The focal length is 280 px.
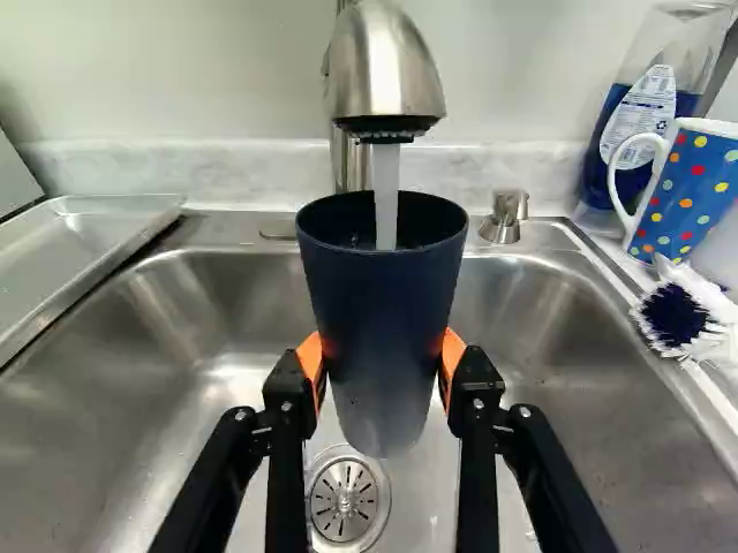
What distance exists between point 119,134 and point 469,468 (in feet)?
1.965

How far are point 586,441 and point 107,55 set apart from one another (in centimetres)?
74.1

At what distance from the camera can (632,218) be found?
0.319 metres

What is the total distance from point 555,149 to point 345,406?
1.439 ft

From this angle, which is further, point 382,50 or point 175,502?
point 382,50

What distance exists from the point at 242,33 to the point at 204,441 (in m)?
0.522

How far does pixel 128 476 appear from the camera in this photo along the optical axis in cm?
29.4

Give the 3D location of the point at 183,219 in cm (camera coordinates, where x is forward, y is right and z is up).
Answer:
(40.4, -28.9, 10.3)

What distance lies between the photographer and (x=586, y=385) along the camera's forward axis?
0.292 metres

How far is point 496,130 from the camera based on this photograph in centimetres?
38.5

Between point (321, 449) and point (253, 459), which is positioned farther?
point (321, 449)

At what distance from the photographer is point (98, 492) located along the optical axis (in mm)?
264

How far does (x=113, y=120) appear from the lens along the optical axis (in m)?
0.388

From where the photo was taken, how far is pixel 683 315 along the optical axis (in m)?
0.213

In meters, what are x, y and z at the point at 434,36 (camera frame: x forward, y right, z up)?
(0.324, 0.066, 0.304)

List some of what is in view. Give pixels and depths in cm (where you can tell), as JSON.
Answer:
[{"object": "brush", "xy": [678, 313], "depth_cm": 21.6}, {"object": "dark cup", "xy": [386, 307]}, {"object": "dotted mug", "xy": [694, 190]}, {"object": "faucet", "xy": [386, 75], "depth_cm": 10.7}, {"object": "drain", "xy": [344, 500], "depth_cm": 33.2}, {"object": "sink", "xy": [127, 370], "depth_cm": 30.6}]

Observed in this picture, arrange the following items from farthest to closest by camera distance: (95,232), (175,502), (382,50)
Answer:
1. (95,232)
2. (382,50)
3. (175,502)

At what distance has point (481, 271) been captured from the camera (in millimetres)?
345
